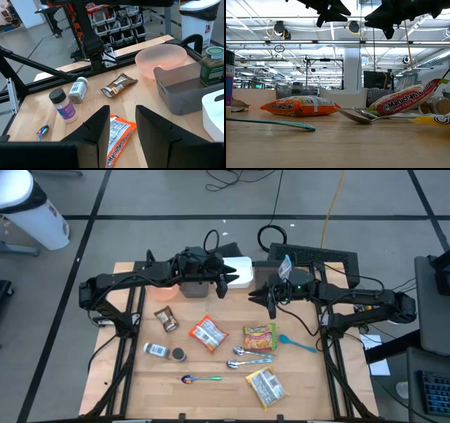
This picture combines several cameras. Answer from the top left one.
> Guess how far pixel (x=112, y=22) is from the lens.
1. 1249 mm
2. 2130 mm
2
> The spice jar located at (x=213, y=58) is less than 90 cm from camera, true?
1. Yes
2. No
1
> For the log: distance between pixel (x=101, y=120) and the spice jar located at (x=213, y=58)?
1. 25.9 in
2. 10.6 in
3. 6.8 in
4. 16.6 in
4
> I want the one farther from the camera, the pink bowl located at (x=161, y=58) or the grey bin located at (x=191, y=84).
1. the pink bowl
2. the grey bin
1
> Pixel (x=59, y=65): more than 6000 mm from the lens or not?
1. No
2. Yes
1
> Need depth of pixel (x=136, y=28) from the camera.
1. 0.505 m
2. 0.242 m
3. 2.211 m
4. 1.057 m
3
